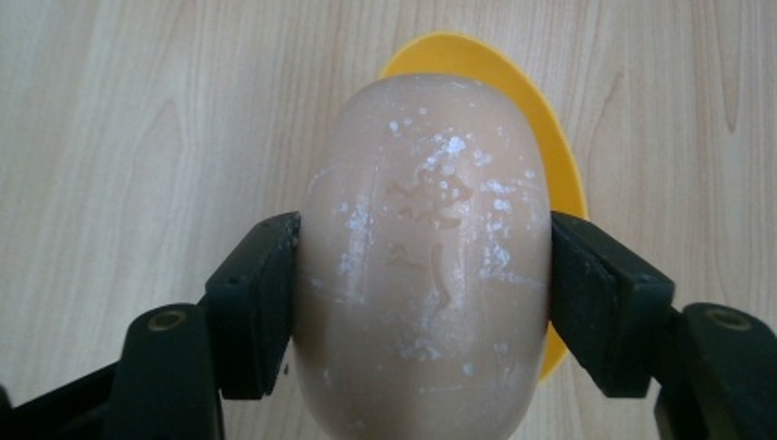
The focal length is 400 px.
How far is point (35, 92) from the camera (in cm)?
20.0
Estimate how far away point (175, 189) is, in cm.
19.3
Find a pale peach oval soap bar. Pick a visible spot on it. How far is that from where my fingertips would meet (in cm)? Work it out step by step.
Where the fingertips would meet: at (419, 242), depth ≈ 11.2 cm
Pale peach oval soap bar: at (424, 250), depth ≈ 7.2 cm
Ahead = object depth - fingertip depth = 7.2 - 11.2 = -4.0 cm
Right of the fingertips ≈ -0.2 cm
Down from the fingertips ≈ -0.1 cm
Straight-line distance = √(ahead² + right² + down²) = √((-4.0)² + (-0.2)² + (-0.1)²) = 4.0 cm
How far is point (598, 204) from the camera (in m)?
0.195
